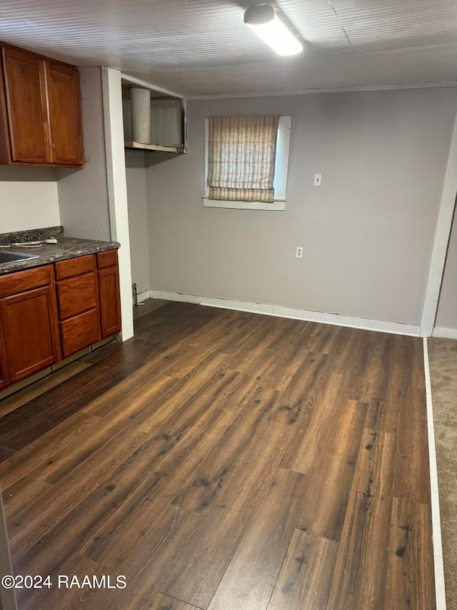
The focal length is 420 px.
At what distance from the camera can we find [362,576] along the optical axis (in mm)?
1599

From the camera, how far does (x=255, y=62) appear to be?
2.96 meters

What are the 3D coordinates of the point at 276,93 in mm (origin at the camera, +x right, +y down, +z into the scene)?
(461, -2022, 4035)

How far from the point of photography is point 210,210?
181 inches

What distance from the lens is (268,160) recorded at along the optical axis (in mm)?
4195

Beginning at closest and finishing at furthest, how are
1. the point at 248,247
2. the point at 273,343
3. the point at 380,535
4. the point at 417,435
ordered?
the point at 380,535 → the point at 417,435 → the point at 273,343 → the point at 248,247

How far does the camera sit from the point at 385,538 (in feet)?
5.80

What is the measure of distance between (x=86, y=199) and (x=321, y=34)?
86.4 inches

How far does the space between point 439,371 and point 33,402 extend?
2970 mm

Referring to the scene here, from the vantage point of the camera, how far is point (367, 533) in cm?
179

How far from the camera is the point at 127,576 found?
1.58 meters

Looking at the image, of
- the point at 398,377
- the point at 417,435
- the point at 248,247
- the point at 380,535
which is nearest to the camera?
the point at 380,535

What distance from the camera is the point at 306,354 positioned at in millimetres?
3584

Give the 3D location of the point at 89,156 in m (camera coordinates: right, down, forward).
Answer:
(-1.13, -1.21, 3.44)

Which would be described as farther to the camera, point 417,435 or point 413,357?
point 413,357

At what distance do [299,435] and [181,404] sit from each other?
2.59 ft

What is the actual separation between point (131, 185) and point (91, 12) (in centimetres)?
253

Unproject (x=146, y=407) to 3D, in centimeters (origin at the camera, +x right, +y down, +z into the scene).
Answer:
(-52, 66, 271)

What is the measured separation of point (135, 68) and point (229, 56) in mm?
856

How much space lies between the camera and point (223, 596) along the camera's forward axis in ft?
4.97

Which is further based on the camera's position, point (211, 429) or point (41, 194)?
point (41, 194)

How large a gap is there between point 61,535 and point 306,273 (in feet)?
10.7

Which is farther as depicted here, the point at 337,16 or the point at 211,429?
the point at 211,429
